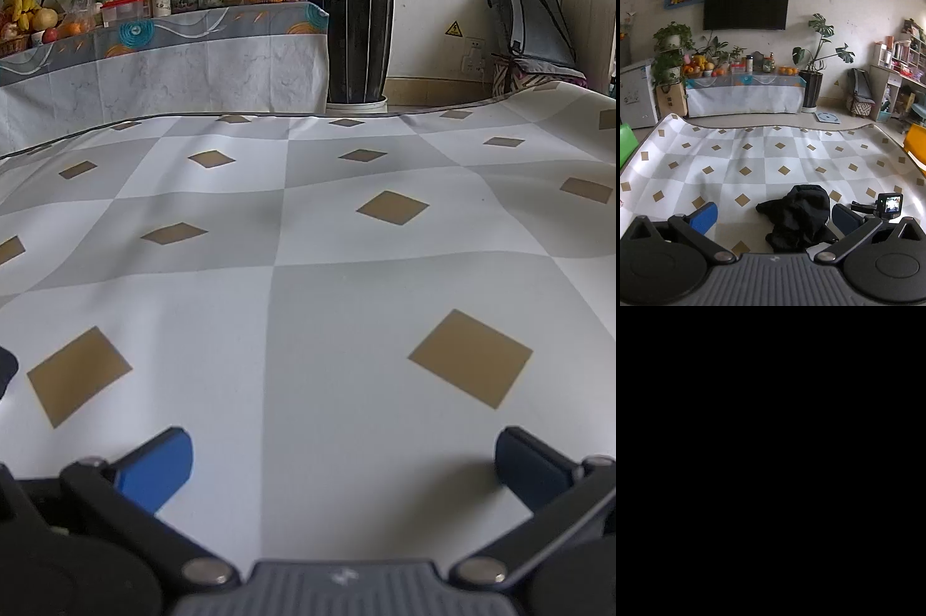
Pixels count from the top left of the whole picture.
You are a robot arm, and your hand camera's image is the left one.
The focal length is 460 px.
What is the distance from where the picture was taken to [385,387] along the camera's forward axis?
0.176 meters

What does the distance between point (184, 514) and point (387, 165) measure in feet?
1.329

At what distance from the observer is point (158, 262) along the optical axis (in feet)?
0.983

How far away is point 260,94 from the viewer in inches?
54.06

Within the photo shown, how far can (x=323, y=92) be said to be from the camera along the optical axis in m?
1.392

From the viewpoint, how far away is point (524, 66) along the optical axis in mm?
1335

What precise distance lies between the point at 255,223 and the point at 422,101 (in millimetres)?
1642

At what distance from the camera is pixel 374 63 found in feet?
4.574

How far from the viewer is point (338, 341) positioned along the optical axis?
0.656 ft

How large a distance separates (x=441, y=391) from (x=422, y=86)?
1813 mm

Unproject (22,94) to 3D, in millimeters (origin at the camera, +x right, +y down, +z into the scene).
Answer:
(-985, -730, 1242)

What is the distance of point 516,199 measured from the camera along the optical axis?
0.337m

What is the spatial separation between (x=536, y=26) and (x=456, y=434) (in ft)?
6.026

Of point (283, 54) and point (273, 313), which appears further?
point (283, 54)

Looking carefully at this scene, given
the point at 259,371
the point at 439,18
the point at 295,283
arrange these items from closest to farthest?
the point at 259,371
the point at 295,283
the point at 439,18

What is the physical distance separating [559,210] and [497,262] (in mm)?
111

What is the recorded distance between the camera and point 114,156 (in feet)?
1.739

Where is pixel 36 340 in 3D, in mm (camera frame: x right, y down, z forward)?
(-140, 15, 210)

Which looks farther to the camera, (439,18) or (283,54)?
(439,18)

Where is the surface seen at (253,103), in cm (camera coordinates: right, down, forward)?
(-18.4, -65.6, 139.3)

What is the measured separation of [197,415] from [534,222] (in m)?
0.263

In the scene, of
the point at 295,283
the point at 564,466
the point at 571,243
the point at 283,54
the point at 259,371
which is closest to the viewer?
the point at 564,466

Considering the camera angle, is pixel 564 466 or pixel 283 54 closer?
pixel 564 466
